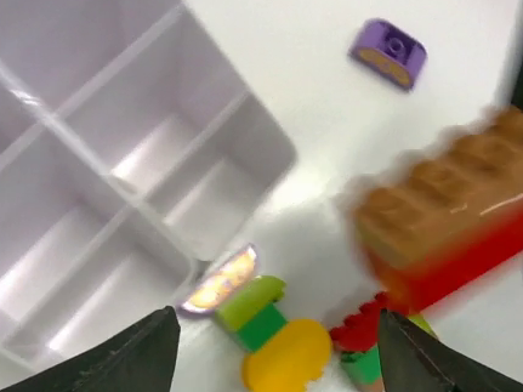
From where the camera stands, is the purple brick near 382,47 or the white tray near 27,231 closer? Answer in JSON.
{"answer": "white tray"}

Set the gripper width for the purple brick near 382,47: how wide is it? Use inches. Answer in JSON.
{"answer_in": 1.6}

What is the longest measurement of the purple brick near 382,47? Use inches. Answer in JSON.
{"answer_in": 2.4}

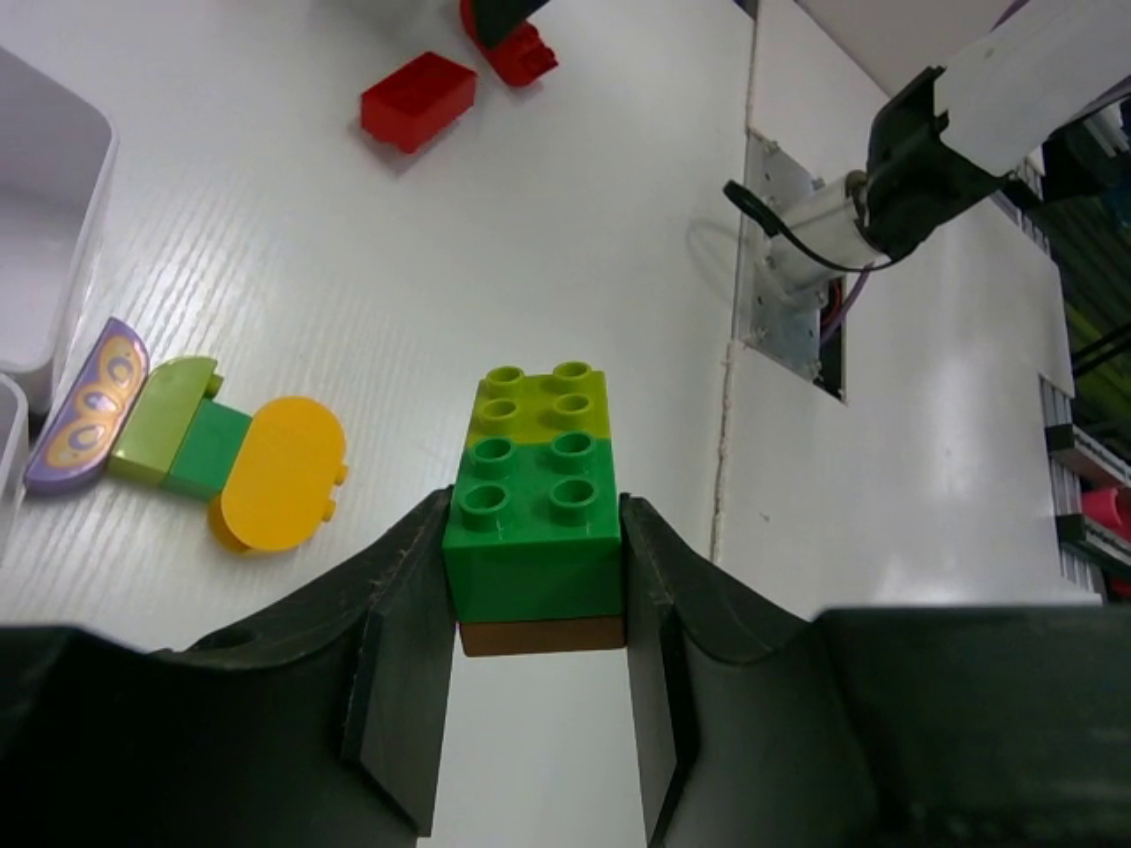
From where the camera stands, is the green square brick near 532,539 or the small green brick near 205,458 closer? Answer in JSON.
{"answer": "green square brick"}

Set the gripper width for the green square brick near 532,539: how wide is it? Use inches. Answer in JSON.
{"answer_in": 1.2}

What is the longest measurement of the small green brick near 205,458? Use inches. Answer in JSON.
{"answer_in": 1.4}

